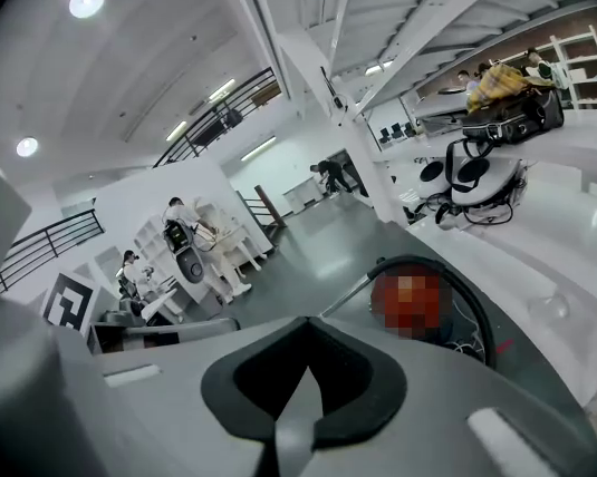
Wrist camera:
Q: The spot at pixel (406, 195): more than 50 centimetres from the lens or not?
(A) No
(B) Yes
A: B
